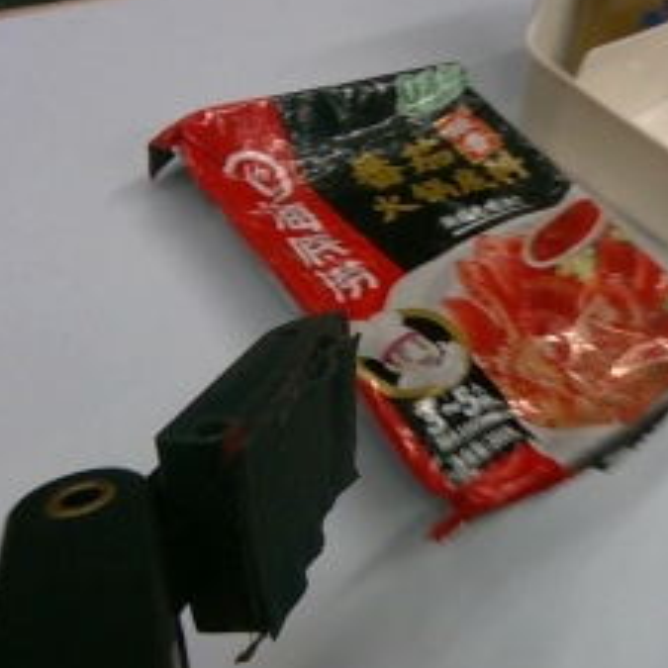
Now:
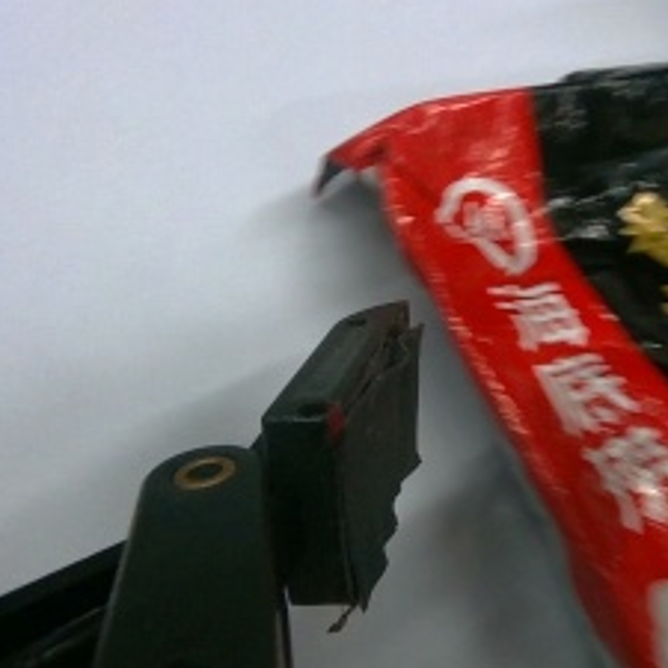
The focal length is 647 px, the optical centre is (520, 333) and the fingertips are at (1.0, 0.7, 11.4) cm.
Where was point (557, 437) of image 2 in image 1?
[300, 268]
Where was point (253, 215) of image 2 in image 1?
[111, 194]
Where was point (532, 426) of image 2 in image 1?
[284, 264]
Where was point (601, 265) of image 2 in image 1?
[331, 190]
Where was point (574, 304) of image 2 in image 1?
[314, 210]
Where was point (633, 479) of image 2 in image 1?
[344, 282]
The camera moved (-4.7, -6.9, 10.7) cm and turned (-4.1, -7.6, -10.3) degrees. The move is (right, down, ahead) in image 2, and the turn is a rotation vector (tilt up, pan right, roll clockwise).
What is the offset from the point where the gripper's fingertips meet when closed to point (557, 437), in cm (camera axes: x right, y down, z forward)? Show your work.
Match in image 1: (300, 268)
Lens distortion: small
With the camera's turn undone = (300, 268) rotated by (4.1, 7.6, 10.3) degrees = (408, 194)
Parallax in y = 194 - 437 = -243 px
Pixels from centre = 194 - 333 = -139 px
Depth = (focal length * move down - pixels from centre * move ahead) / parallax = (647 * (-6.9) - (-139) * 10.7) / (-243) = (-4464.3 - (-1487.3)) / (-243) = -2977 / (-243) = 12.3 cm
Right of the camera = (x - centre x) * depth / focal length = (557 - 520) * 12.3 / 647 = 0.7 cm
Down from the camera = (y - centre y) * depth / focal length = (437 - 333) * 12.3 / 647 = 2.0 cm
From the fingertips = (right, down, depth) - fingertips = (0.7, 2.0, 12.3) - (1.0, 0.7, 11.4) = (-0.3, 1.3, 0.9) cm
If I closed now, would that point be between the fingertips? maybe
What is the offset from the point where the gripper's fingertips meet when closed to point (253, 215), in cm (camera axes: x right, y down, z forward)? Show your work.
Match in image 1: (111, 194)
Lens distortion: small
With the camera's turn undone = (111, 194) rotated by (4.1, 7.6, 10.3) degrees = (248, 95)
Parallax in y = 95 - 215 = -120 px
Pixels from centre = 95 - 333 = -238 px
Depth = (focal length * move down - pixels from centre * move ahead) / parallax = (647 * (-6.9) - (-238) * 10.7) / (-120) = (-4464.3 - (-2546.6)) / (-120) = -1917.7 / (-120) = 16.0 cm
Right of the camera = (x - centre x) * depth / focal length = (253 - 520) * 16.0 / 647 = -6.6 cm
Down from the camera = (y - centre y) * depth / focal length = (215 - 333) * 16.0 / 647 = -2.9 cm
From the fingertips = (right, down, depth) - fingertips = (-6.6, -2.9, 16.0) - (1.0, 0.7, 11.4) = (-7.6, -3.6, 4.6) cm
If I closed now, would that point be between the fingertips? no
